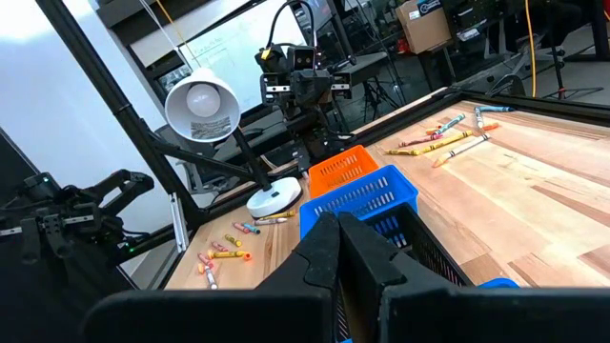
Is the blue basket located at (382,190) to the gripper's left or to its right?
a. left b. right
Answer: b.
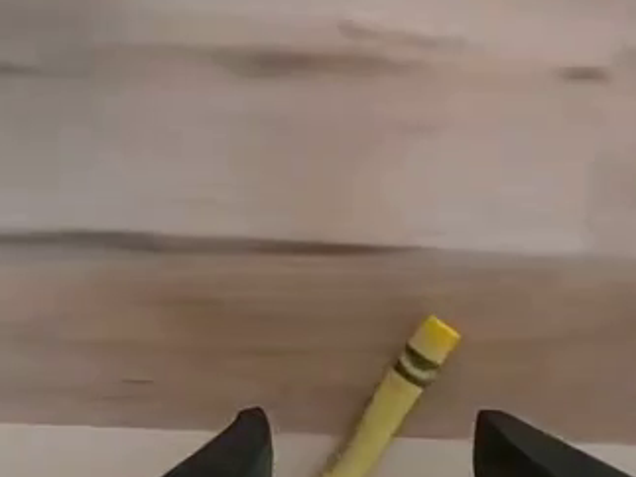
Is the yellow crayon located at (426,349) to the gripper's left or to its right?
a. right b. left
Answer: a.
